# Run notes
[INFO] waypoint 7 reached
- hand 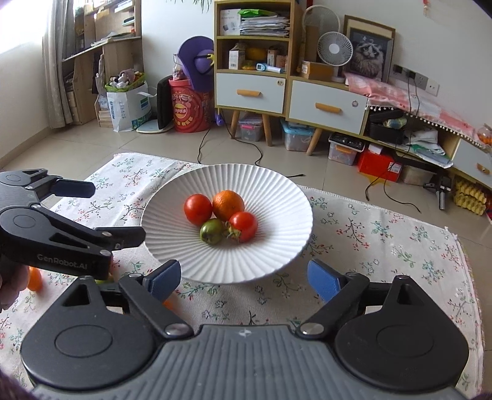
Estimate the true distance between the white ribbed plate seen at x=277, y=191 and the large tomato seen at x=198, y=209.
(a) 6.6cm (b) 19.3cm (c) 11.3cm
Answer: c
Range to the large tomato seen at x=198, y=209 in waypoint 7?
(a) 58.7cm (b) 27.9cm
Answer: b
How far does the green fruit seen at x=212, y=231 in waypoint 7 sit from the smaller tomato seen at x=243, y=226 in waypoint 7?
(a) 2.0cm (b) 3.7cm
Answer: b
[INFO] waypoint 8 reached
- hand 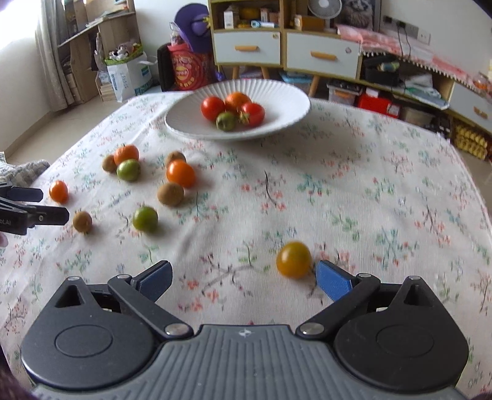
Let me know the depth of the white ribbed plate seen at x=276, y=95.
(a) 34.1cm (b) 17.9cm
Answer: a
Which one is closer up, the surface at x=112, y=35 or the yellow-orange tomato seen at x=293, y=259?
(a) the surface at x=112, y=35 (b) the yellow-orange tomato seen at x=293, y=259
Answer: b
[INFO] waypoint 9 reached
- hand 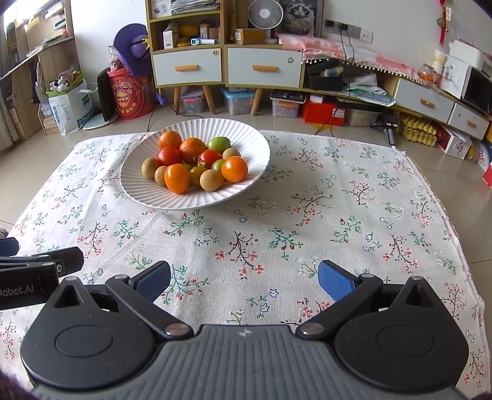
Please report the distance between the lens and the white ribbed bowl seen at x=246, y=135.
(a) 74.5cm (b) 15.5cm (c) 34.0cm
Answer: c
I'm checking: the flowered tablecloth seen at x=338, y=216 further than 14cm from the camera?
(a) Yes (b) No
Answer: a
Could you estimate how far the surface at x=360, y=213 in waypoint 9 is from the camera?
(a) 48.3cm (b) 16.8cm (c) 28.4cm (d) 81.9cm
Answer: c
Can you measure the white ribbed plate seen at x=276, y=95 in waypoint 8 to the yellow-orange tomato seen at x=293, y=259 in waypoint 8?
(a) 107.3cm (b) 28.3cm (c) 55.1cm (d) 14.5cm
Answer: b
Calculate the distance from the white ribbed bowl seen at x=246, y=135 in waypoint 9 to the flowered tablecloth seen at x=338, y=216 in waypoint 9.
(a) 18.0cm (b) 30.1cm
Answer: a
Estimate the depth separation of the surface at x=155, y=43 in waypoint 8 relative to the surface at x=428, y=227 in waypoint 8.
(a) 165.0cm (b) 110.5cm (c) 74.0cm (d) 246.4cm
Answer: b
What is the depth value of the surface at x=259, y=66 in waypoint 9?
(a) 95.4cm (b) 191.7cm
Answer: a
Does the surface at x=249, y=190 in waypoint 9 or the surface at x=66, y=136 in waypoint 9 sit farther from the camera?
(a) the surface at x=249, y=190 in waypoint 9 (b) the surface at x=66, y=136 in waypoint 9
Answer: b
